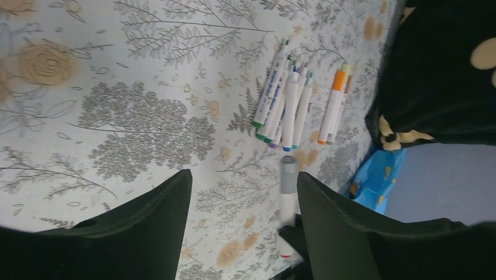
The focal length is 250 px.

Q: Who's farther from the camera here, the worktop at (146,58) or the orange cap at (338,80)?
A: orange cap
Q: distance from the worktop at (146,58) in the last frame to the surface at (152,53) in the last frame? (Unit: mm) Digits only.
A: 7
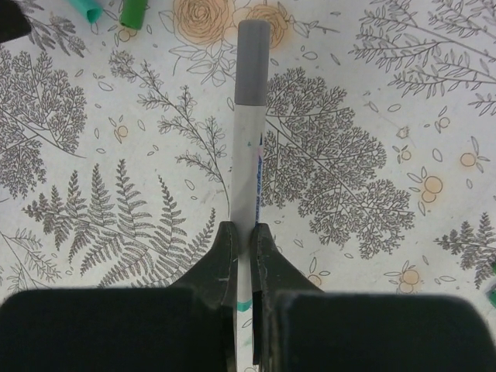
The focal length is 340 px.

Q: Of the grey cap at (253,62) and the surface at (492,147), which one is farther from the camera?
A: surface at (492,147)
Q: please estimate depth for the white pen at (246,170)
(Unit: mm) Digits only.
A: 134
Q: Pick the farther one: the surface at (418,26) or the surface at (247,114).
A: surface at (418,26)
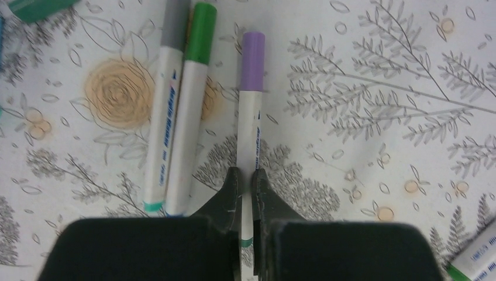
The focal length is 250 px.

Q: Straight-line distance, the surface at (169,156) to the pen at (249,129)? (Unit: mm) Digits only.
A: 48
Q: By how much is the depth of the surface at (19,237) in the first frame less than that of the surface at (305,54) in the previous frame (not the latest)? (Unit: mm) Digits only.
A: 165
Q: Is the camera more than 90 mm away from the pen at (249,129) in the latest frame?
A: yes
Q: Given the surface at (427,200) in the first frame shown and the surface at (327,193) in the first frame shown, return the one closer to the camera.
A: surface at (327,193) in the first frame shown
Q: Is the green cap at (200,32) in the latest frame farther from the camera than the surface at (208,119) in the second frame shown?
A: no
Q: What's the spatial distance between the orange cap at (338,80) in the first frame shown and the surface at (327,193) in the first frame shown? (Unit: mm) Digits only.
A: 341
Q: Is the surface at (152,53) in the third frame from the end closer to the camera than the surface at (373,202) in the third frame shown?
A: no
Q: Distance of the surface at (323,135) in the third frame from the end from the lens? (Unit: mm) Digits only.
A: 424
